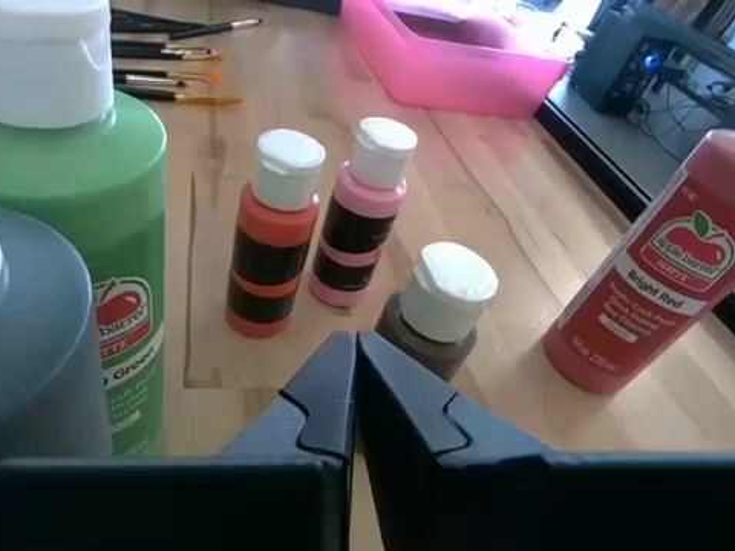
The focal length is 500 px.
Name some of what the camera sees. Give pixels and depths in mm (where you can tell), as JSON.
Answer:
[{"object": "red bottle", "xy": [665, 260], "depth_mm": 230}, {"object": "green bottle", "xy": [77, 230]}, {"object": "pink tray", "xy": [450, 63], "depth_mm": 467}]

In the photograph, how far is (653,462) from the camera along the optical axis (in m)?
0.04

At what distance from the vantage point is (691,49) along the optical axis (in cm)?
304.5

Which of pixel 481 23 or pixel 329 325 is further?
pixel 481 23

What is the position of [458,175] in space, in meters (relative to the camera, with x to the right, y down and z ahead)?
(0.074, -0.083, 0.419)

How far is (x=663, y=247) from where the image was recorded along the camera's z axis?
0.752ft

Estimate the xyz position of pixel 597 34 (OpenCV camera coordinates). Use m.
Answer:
(1.481, -1.563, 3.348)

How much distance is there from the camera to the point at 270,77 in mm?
461

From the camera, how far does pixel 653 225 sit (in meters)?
0.23

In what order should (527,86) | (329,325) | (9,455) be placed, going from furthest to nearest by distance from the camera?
(527,86) → (329,325) → (9,455)

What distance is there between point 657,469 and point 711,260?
21.9cm

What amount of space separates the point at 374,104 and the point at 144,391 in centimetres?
39.1

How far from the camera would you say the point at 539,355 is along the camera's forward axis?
0.29 metres

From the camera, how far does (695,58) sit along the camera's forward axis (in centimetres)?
309.6

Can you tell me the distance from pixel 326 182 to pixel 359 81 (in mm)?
198

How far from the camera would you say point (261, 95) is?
1.406ft

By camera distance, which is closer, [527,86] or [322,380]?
[322,380]

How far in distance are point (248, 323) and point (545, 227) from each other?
0.26 m
